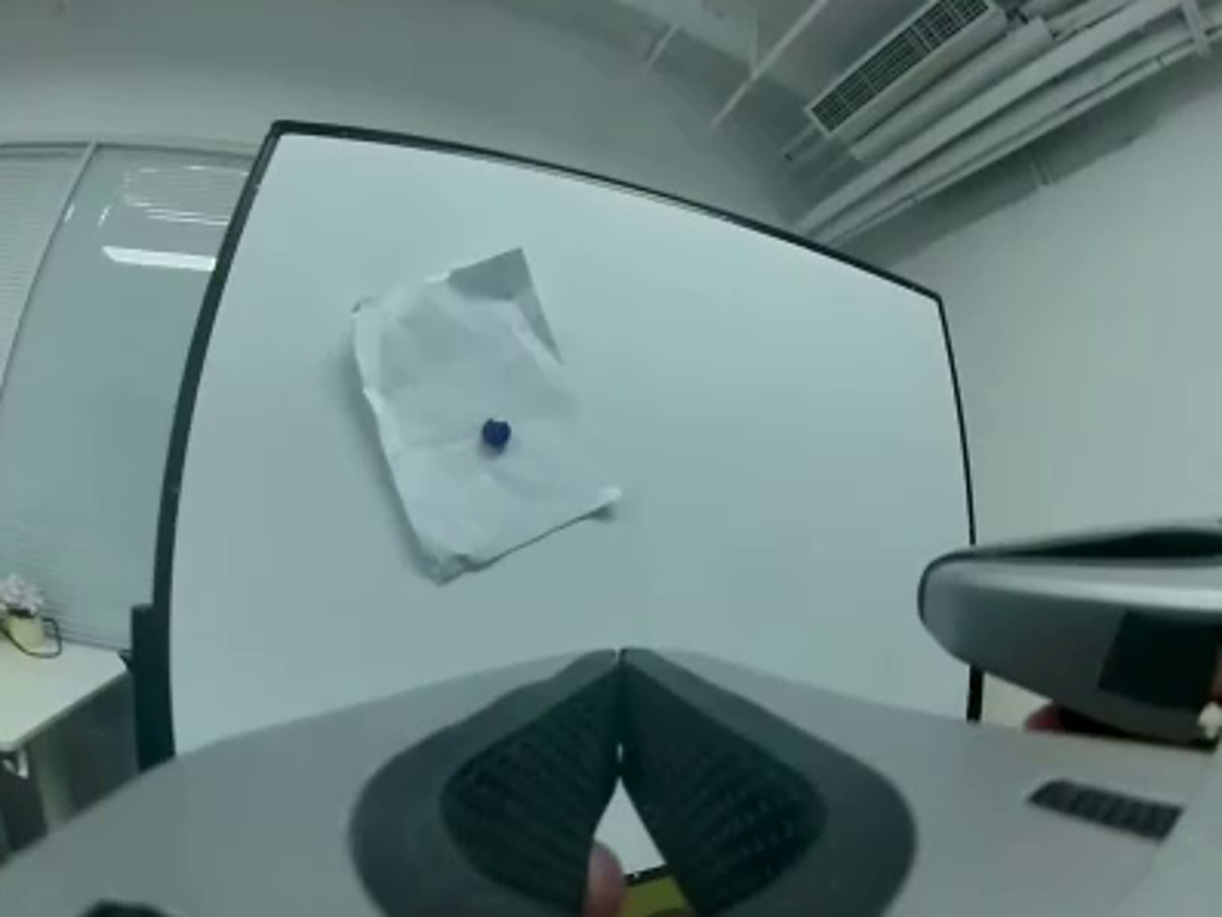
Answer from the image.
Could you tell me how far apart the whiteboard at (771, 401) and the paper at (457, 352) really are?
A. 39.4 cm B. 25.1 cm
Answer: A.
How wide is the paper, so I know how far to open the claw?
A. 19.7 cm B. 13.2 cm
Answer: A.
